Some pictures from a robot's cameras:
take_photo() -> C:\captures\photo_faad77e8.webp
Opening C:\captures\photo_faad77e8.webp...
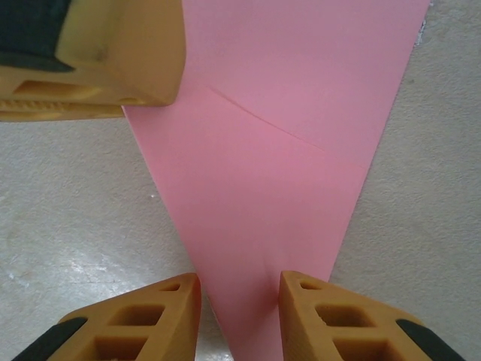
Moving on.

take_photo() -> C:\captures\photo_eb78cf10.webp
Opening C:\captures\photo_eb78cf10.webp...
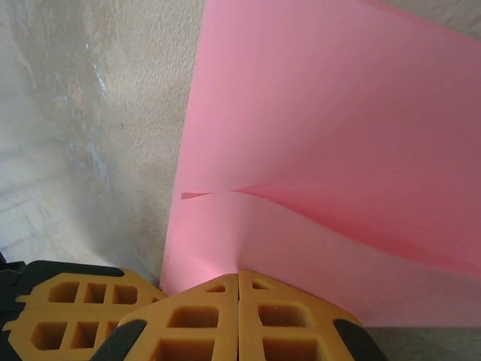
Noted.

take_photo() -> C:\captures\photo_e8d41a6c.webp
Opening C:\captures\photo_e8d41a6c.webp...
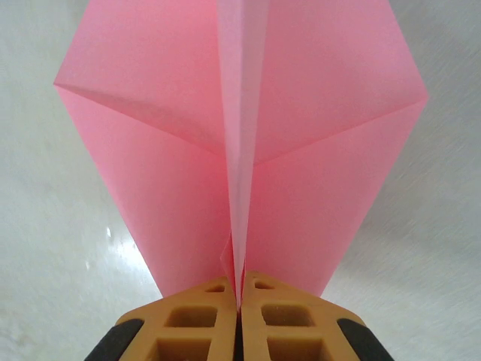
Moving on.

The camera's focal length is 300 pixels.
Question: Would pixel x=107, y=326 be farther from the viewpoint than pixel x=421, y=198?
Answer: Yes

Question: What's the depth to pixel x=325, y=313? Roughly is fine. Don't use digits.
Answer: Seven centimetres

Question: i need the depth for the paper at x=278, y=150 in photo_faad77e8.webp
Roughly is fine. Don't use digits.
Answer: Eleven centimetres

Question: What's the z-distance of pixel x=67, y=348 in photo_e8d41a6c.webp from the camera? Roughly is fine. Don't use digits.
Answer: Fourteen centimetres

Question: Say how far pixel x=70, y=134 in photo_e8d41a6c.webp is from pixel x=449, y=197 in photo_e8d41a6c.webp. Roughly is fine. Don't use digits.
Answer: Fifteen centimetres

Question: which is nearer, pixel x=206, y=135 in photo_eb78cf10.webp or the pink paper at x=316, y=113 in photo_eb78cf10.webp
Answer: The pink paper at x=316, y=113 in photo_eb78cf10.webp

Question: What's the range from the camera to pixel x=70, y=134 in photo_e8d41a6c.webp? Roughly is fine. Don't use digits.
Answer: Thirteen centimetres

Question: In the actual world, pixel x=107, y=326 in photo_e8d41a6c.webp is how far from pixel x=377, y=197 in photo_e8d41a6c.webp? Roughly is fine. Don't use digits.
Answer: Thirteen centimetres

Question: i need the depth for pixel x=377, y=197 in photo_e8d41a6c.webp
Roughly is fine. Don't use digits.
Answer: Eleven centimetres

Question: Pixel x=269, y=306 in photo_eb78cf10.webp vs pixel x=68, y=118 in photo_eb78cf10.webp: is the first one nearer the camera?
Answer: Yes

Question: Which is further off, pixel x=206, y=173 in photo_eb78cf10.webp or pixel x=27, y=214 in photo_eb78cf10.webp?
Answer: Pixel x=27, y=214 in photo_eb78cf10.webp

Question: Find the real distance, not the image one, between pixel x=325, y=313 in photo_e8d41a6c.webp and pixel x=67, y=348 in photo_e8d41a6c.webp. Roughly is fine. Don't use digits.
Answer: Fourteen centimetres

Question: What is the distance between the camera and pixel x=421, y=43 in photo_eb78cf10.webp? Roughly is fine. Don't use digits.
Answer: Four centimetres

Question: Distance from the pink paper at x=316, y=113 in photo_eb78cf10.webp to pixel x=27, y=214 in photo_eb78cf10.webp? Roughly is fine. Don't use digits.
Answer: Thirty-four centimetres

